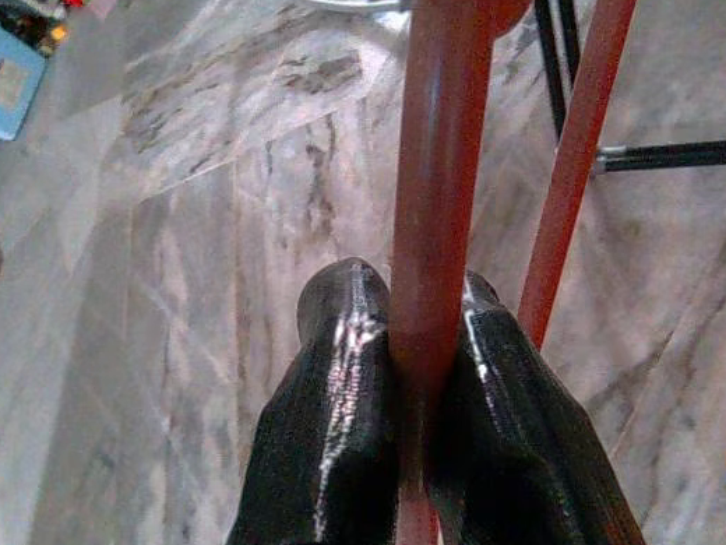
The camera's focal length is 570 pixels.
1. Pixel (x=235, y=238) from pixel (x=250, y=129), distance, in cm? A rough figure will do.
23 centimeters.
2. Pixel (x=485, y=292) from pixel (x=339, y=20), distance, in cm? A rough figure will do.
112 centimeters.
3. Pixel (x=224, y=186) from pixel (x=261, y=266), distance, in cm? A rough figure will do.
21 centimeters.
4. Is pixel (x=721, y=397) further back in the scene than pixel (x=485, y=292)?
Yes.
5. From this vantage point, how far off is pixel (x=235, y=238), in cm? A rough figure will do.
109 centimeters.
